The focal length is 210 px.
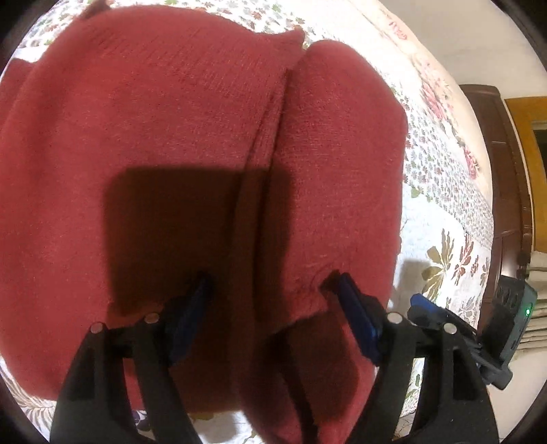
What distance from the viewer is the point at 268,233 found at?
117mm

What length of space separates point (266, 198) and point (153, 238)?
67mm

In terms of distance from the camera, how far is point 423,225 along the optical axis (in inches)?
10.40

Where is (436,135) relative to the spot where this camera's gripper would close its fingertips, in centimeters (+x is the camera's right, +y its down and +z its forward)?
(31.4, -20.8, 15.7)

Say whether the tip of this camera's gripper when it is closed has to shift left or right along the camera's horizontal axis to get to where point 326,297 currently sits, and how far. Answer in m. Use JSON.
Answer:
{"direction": "right", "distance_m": 0.032}

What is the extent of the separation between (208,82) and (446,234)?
1.388 ft

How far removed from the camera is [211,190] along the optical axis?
0.111 m

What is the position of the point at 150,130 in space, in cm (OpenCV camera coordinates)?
(-7.0, -5.3, 9.4)

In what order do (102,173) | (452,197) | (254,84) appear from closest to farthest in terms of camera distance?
1. (102,173)
2. (254,84)
3. (452,197)

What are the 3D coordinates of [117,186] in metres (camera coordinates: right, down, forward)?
(-0.085, -0.021, 0.089)

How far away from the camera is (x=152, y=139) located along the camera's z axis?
0.313 feet

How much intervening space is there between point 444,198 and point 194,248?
1.313 ft

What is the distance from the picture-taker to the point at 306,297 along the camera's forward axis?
0.117 m

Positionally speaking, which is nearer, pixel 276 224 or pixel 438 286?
pixel 276 224

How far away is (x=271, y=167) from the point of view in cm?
12.2

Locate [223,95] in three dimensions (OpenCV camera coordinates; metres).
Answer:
(-0.032, -0.081, 0.111)

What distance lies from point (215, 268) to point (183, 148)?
0.231 ft

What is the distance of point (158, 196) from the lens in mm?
99

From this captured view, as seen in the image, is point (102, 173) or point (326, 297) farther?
point (326, 297)

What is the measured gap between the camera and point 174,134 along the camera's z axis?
3.97 inches

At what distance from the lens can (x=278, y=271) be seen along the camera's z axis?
11.5cm

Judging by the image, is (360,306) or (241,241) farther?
(241,241)

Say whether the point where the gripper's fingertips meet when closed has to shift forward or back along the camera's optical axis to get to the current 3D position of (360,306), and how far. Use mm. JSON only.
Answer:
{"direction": "back", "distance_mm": 44}

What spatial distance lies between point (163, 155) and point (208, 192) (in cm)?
3.4

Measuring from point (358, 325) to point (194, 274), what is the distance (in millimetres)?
88

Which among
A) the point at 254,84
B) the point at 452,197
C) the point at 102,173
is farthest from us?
the point at 452,197

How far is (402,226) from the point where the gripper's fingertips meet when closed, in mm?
213
